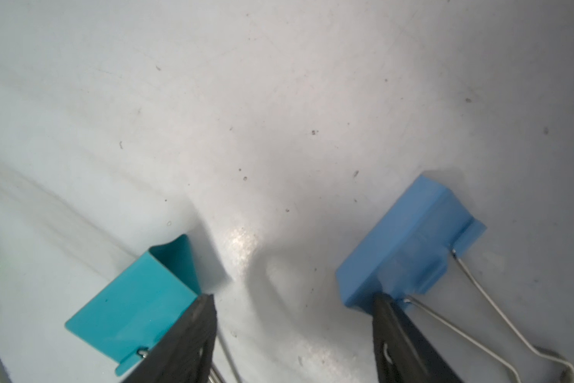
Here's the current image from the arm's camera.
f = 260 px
Operator: Imagine showing someone this image flipped left-to-right; which object would they see farther left, the blue clip near (396, 264) or the teal clip near (125, 320)?
Robot: The blue clip
Operator: If this photo were mirrored by mistake, on which side of the teal clip near (125, 320) would the blue clip near (396, 264) appear, right or left?
Robot: Left
